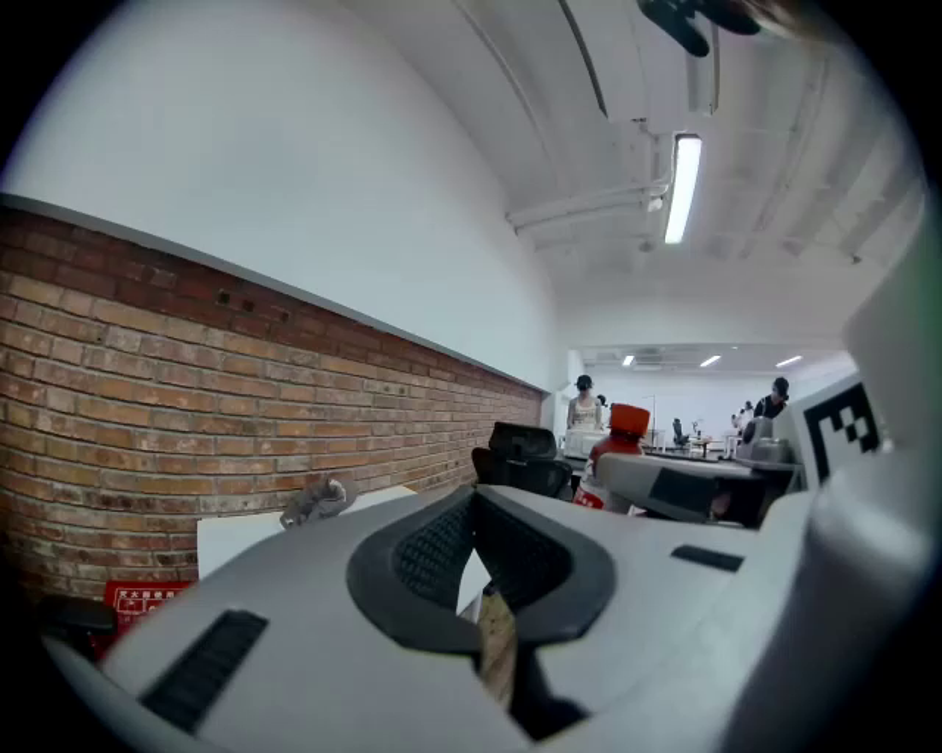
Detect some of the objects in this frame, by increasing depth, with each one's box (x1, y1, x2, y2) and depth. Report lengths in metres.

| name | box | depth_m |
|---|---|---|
| gray plush toy | [280, 478, 356, 529] | 0.577 |
| black office chair | [472, 422, 571, 497] | 1.004 |

